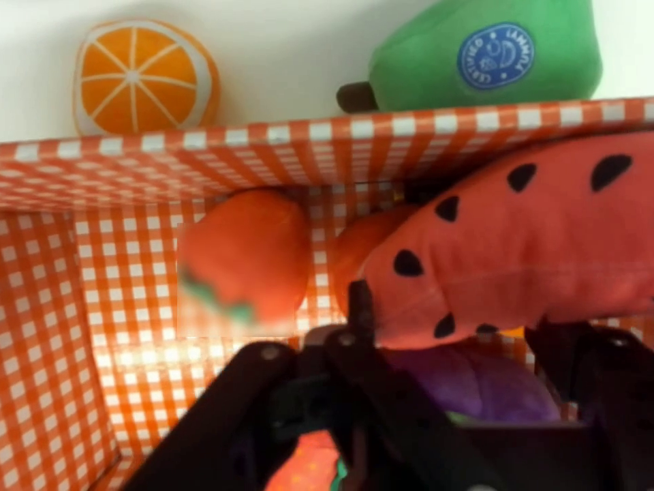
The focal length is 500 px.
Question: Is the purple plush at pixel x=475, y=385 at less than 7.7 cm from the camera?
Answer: No.

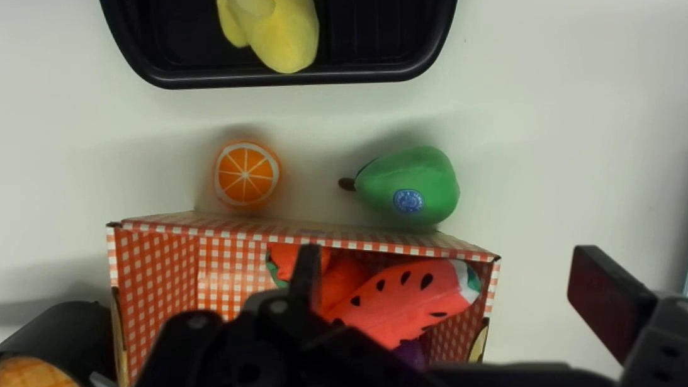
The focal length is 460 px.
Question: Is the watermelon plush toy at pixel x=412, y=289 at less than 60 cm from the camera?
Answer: Yes.

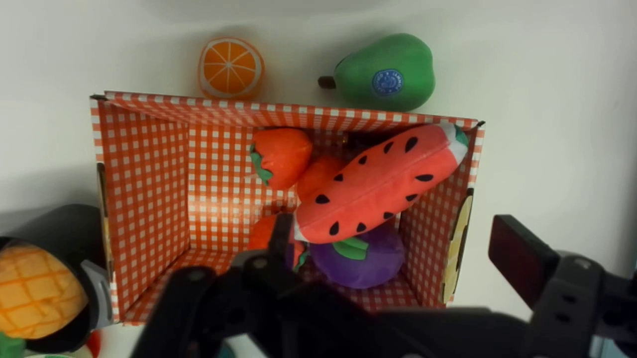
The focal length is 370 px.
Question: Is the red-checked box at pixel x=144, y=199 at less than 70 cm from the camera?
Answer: Yes.

